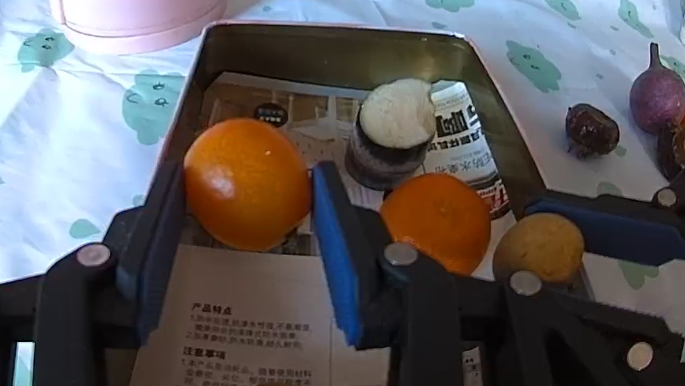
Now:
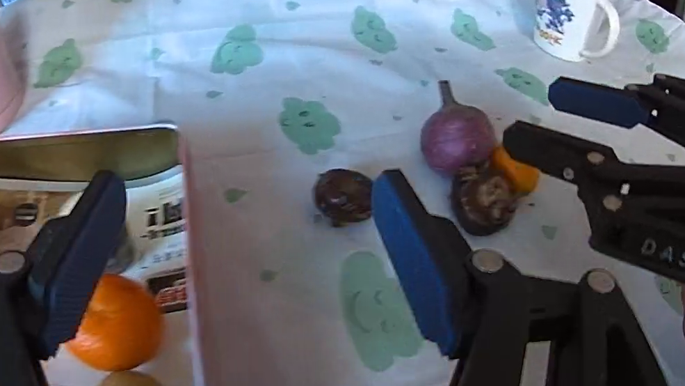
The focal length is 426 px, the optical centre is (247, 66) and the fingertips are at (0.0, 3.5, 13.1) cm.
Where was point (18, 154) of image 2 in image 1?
[272, 44]
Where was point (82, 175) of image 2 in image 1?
[334, 79]
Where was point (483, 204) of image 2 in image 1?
out of view
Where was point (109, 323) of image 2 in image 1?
[466, 219]
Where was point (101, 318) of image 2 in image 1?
[458, 213]
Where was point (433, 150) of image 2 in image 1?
[648, 103]
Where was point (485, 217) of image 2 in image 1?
out of view
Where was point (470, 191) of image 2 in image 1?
[678, 142]
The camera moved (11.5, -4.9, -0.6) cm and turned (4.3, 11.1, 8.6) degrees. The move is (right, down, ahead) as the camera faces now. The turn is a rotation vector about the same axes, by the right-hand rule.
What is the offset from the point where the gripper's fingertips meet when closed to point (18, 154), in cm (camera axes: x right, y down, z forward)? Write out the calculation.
In image 1: (272, 44)
Lens distortion: too large to triangulate
Depth by eye ≈ 24.0 cm
Right of the camera ≈ -14.6 cm
Down from the camera ≈ 5.6 cm
Offset = (right, down, depth) − fingertips = (-14.6, 5.6, 24.0) − (0.0, 3.5, 13.1) = (-14.6, 2.1, 10.9) cm
Between the fingers? no
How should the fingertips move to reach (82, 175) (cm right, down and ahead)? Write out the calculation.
In image 1: (334, 79)
Lens distortion: too large to triangulate
Depth by eye ≈ 25.6 cm
Right of the camera ≈ -10.7 cm
Down from the camera ≈ 7.1 cm
Offset = (right, down, depth) − fingertips = (-10.7, 7.1, 25.6) − (0.0, 3.5, 13.1) = (-10.7, 3.6, 12.5) cm
Between the fingers? no
